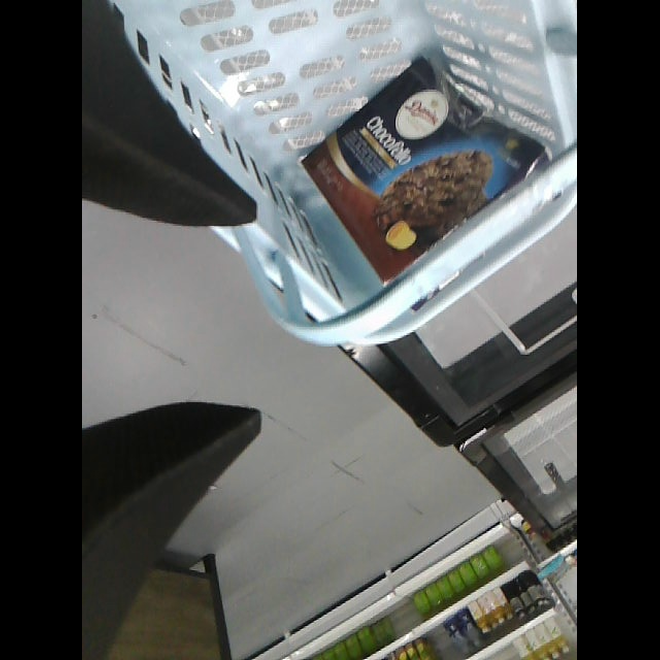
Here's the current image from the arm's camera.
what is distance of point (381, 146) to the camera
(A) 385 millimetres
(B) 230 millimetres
A

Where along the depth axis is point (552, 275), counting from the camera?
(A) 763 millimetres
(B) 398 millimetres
A

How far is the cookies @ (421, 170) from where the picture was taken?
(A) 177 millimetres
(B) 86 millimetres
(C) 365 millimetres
C

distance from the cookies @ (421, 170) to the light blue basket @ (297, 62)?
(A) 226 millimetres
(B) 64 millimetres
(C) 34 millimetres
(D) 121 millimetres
D

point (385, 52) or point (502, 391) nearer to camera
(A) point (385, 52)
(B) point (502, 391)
A

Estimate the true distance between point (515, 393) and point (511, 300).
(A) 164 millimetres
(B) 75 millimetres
A

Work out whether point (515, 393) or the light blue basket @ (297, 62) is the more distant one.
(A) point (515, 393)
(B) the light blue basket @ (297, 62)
A

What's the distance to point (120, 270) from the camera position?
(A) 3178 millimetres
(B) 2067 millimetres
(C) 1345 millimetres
C

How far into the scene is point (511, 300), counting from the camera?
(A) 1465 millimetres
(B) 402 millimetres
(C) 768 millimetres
C

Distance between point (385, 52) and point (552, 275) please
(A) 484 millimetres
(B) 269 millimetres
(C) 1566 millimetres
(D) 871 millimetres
A

